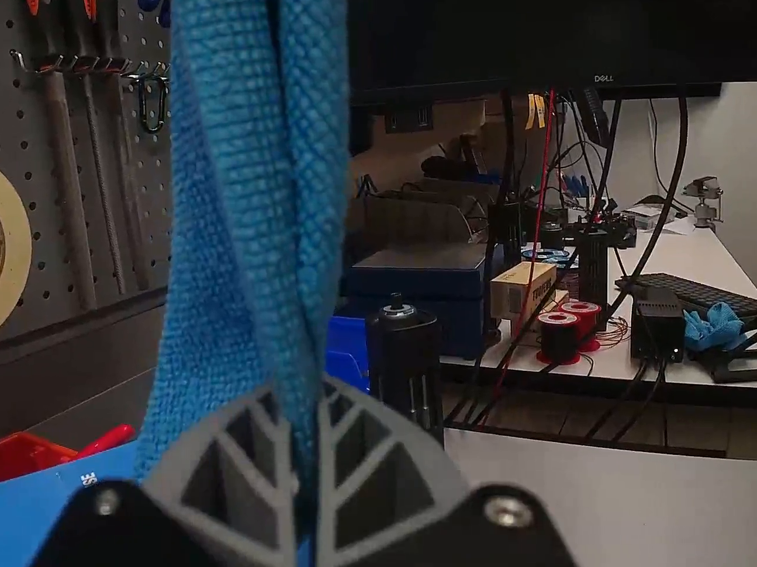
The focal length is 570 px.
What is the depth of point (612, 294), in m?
1.110
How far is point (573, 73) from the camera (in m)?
0.434
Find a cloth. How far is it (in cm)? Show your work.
Position in the image: (719, 330)
Endpoints: (685, 331), (742, 322)
Size in the image = sqrt((742 - 685)^2 + (331 - 322)^2) = 58 px
Real size: about 7.8 cm
Depth = focal length * real size / size in the image = 570 * 7.8 / 58 = 76.7 cm
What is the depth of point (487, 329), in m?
0.864
